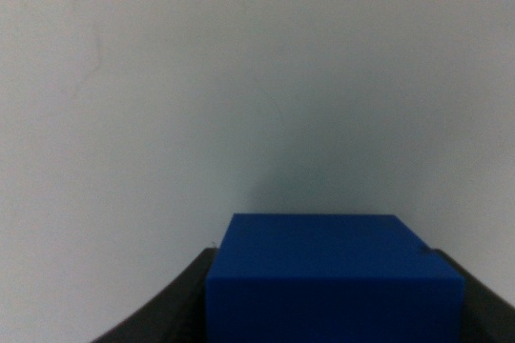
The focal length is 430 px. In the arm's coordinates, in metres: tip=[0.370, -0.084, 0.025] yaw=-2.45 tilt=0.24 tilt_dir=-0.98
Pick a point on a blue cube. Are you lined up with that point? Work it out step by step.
Blue cube: at (332, 276)
Spot straight below the gripper: (320, 285)
Gap right in the picture ≈ 0.000 m
Gap up in the picture ≈ 0.010 m
Picture right, in the arm's axes = (cos(yaw), sin(yaw)) = (cos(-2.45), sin(-2.45)) = (-0.770, -0.638)
Picture up, in the arm's axes = (-sin(yaw), cos(yaw)) = (0.638, -0.770)
Move = gap right * picture right + gap up * picture up = 0.000 * (-0.770, -0.638) + 0.010 * (0.638, -0.770) = (0.006, -0.008) m
Target = tip + move = (0.370, -0.084) + (0.006, -0.008) = (0.376, -0.092) m
Distance to move = sqrt(0.006^2 + (-0.008)^2) = 0.010 m
Lined up (within 0.02 m)? 0.010 < 0.02, so yes
